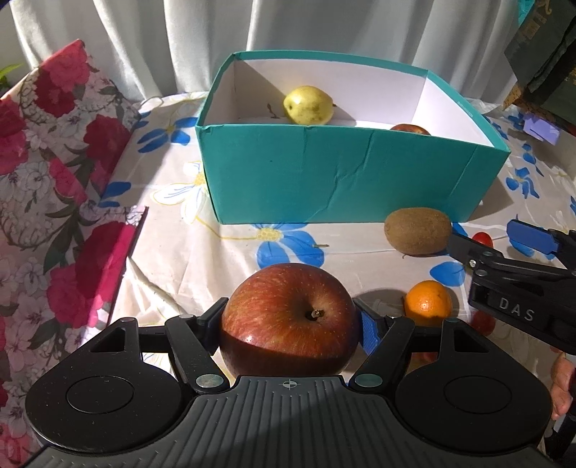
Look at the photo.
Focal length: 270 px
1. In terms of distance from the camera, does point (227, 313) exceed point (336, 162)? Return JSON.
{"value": false}
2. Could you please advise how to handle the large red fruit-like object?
Hold it around its sides with gentle, even pressure so that it isn't bruised or dropped.
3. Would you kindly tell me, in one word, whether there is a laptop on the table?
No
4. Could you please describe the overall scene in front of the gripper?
A table covered with a floral cloth holds an open teal box and several fruit-like items, some inside the box and some around it. A dark gripper reaches in from the bottom of the view, with a large red, apple-like object between its fingers. Patterned red and pink fabric lies on the left, and a pale curtain hangs behind.
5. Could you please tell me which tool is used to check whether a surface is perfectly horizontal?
A spirit level
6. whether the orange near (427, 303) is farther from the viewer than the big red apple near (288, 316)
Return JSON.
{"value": true}
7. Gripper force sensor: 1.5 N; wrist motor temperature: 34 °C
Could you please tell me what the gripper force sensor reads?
The gripper force sensor reads 1.5 N.
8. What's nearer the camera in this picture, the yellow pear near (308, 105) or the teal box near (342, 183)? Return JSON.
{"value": "teal box"}
